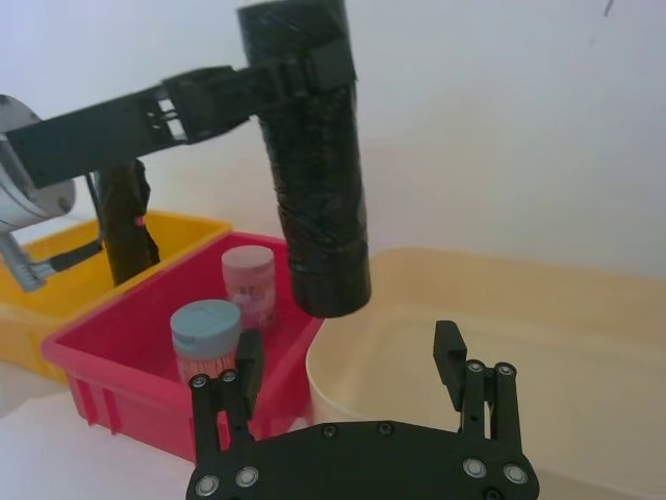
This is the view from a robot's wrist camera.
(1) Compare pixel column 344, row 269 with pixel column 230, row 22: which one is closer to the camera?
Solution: pixel column 344, row 269
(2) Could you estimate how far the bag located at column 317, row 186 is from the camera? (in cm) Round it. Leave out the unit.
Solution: 19
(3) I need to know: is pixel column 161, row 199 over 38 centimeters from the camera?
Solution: Yes.
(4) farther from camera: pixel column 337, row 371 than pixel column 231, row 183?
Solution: No.
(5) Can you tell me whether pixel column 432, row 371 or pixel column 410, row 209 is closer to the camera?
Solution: pixel column 432, row 371
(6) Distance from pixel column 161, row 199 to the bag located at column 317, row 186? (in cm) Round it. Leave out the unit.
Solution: 50
